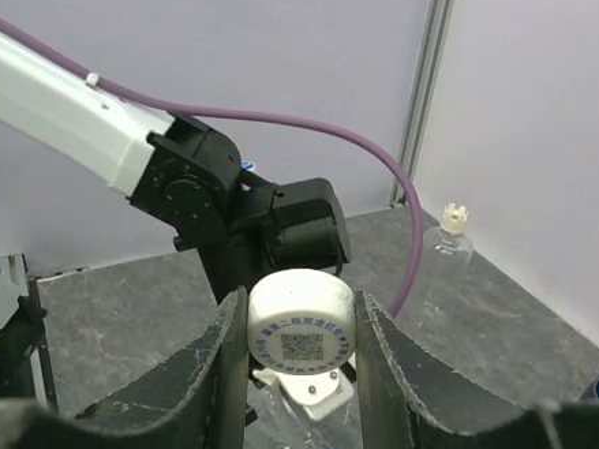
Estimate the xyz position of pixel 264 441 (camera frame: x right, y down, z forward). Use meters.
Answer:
(-0.039, 0.240, 0.586)

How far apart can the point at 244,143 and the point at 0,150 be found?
0.370m

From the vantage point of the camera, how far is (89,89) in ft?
1.206

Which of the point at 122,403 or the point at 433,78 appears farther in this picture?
the point at 433,78

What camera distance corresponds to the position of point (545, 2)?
2.573 feet

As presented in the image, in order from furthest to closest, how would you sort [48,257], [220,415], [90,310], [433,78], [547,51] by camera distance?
1. [433,78]
2. [48,257]
3. [547,51]
4. [90,310]
5. [220,415]

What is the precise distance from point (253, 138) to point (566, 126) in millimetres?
498

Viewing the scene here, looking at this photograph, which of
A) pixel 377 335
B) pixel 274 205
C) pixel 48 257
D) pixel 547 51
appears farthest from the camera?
pixel 48 257

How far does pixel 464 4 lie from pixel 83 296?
2.562ft

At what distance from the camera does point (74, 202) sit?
2.740ft

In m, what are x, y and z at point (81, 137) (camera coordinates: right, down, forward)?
(-0.149, -0.060, 0.368)

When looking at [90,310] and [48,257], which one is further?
[48,257]

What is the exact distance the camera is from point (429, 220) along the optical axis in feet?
3.419

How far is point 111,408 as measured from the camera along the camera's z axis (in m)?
0.074

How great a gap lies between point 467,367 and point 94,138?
0.559 meters

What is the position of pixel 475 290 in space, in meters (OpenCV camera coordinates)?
(0.285, 0.106, 0.856)

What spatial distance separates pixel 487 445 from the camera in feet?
0.137

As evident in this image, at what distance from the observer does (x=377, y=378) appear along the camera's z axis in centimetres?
8.7

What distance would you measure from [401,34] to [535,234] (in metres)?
0.419

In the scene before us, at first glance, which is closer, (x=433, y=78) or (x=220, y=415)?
(x=220, y=415)

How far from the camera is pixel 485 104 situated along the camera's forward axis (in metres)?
0.915

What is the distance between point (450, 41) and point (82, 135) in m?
0.777

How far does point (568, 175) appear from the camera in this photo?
79.6cm
